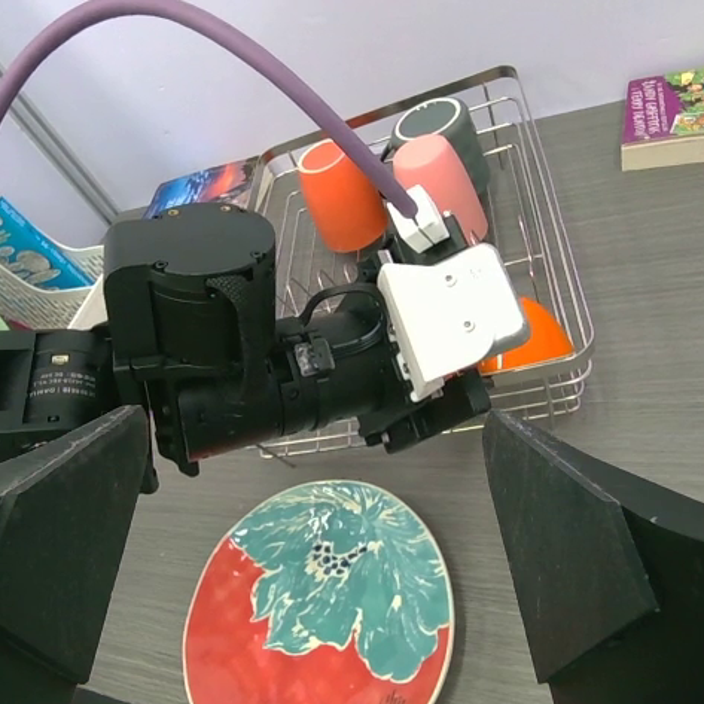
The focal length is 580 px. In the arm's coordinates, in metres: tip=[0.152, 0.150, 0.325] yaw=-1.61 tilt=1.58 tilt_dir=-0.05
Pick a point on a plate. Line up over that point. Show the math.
Plate: pixel (323, 606)
Spot straight below the gripper: (523, 680)
Gap right in the picture ≈ -0.135 m
Gap up in the picture ≈ 0.061 m
Picture right, in the arm's axes = (cos(yaw), sin(yaw)) = (cos(-1.61), sin(-1.61)) = (-0.039, -0.999)
Picture up, in the arm's axes = (-sin(yaw), cos(yaw)) = (0.999, -0.039)
Move = gap right × picture right + gap up × picture up = -0.135 × (-0.039, -0.999) + 0.061 × (0.999, -0.039) = (0.066, 0.132) m
New position = tip + move = (0.152, 0.150) + (0.066, 0.132) = (0.218, 0.282) m
Length of the move = √(0.066² + 0.132²) = 0.148 m
Lined up before the move (within 0.02 m)? 0.148 ≥ 0.02, so no
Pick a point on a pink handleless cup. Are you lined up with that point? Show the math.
Pink handleless cup: pixel (429, 162)
Spot straight below the gripper: (523, 680)
Gap right in the picture ≈ 0.023 m, after correcting for the viewing angle (in raw pixels, the point is left of the landing spot)
Gap up in the picture ≈ 0.391 m
Picture right, in the arm's axes = (cos(yaw), sin(yaw)) = (cos(-1.61), sin(-1.61)) = (-0.039, -0.999)
Picture up, in the arm's axes = (-sin(yaw), cos(yaw)) = (0.999, -0.039)
Move = gap right × picture right + gap up × picture up = 0.023 × (-0.039, -0.999) + 0.391 × (0.999, -0.039) = (0.390, -0.038) m
New position = tip + move = (0.152, 0.150) + (0.390, -0.038) = (0.542, 0.112) m
Length of the move = √(0.390² + (-0.038)²) = 0.392 m
Lined up (within 0.02 m)? 0.392 ≥ 0.02, so no
